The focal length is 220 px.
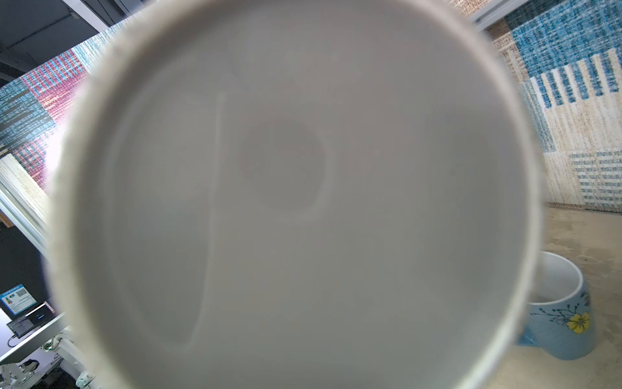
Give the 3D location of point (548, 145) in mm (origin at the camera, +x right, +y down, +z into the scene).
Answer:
(463, -82, 419)

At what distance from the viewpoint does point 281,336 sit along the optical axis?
0.217 ft

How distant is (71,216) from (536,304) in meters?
0.38

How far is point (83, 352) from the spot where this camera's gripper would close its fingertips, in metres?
0.07

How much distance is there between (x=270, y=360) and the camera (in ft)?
0.21

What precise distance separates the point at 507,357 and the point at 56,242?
46.5 centimetres

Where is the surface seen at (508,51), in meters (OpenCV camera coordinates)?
(0.361, -0.236, 0.392)

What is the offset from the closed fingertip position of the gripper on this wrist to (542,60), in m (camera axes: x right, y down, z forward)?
(0.391, -0.254, 0.268)

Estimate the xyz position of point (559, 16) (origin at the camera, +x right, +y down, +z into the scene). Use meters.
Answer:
(0.371, -0.241, 0.321)

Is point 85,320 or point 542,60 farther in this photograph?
point 542,60

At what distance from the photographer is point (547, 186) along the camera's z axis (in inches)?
17.96

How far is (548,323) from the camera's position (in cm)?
24.2

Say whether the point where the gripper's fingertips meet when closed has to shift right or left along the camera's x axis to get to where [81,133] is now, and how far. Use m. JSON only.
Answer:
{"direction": "left", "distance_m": 0.059}

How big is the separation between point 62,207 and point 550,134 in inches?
25.03

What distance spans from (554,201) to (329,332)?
64.0 cm

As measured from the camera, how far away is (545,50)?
353 mm

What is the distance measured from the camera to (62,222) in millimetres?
56

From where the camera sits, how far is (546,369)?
0.27 meters

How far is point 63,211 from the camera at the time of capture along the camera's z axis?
56 mm

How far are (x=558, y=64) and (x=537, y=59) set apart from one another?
29 mm

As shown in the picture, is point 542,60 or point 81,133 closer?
point 81,133

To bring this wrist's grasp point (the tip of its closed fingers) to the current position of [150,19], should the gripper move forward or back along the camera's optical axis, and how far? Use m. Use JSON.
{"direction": "back", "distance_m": 0.037}

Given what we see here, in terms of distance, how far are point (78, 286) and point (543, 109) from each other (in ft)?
2.03

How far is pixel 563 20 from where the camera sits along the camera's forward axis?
32.0 cm
